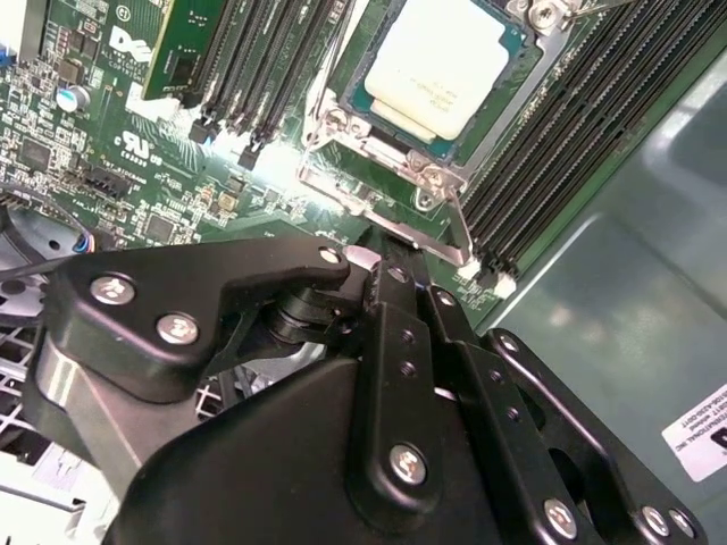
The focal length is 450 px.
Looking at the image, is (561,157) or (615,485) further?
(561,157)

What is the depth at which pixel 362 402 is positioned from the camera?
0.073 m

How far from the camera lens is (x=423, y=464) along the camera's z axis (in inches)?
2.51

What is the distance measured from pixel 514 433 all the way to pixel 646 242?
0.121m

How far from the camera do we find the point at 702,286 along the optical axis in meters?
0.136

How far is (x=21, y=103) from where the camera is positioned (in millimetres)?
183

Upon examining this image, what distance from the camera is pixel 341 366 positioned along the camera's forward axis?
85 mm

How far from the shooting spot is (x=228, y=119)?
0.580 ft

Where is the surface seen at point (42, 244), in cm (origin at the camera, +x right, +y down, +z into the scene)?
(-16.5, -1.3, 23.2)

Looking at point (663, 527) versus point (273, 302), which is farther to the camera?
point (273, 302)

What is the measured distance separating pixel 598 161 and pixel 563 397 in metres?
0.124

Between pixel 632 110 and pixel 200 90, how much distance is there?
0.559 ft

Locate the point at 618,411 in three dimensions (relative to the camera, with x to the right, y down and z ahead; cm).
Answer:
(8.2, 4.5, 14.3)

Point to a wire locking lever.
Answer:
(439,249)

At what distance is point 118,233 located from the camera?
0.699 ft

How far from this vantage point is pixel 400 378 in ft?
0.260

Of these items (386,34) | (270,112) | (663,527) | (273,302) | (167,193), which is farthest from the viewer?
(167,193)

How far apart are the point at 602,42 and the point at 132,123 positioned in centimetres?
18.8

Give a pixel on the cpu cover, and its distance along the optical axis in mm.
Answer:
[387,141], 183 mm
